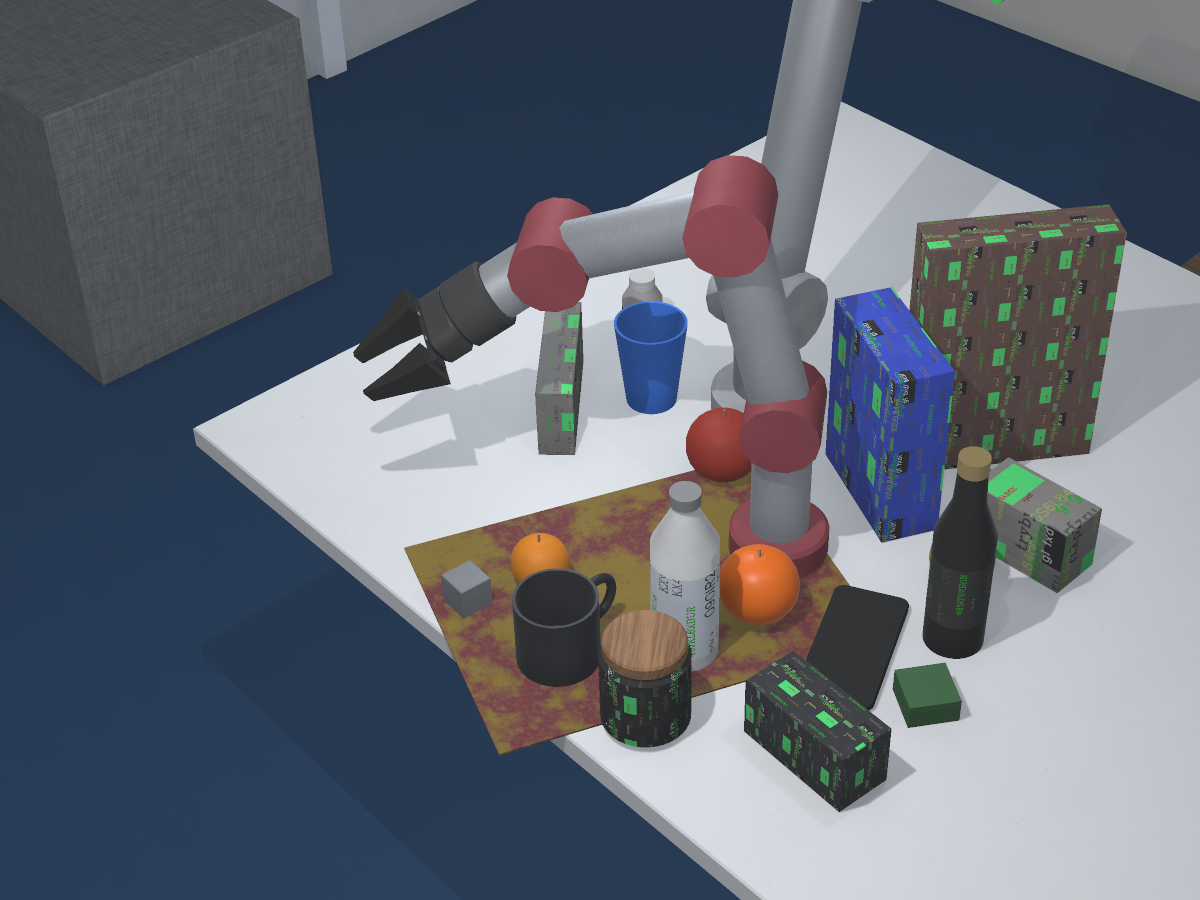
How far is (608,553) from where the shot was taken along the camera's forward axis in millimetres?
2086

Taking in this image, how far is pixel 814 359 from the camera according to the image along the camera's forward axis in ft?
7.675

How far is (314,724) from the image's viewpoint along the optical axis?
314.5cm

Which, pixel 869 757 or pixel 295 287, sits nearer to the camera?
pixel 869 757

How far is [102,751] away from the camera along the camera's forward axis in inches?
122.51

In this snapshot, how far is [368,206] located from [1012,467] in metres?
2.483

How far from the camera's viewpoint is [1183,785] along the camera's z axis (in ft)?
6.001

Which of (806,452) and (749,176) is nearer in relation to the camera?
(749,176)

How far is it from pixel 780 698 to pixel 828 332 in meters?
0.669

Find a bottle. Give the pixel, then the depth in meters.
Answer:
(688, 571), 1.867 meters

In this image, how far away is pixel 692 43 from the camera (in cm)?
483.1

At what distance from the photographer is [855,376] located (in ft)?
6.764

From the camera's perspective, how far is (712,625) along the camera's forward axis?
6.329 ft

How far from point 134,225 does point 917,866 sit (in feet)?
7.798

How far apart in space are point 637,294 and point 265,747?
46.08 inches

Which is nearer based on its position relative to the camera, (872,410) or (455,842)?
(872,410)

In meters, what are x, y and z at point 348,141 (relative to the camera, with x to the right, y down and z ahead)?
(-0.565, -0.693, 4.515)

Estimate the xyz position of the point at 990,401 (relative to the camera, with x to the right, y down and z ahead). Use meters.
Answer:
(0.413, -0.051, 2.128)
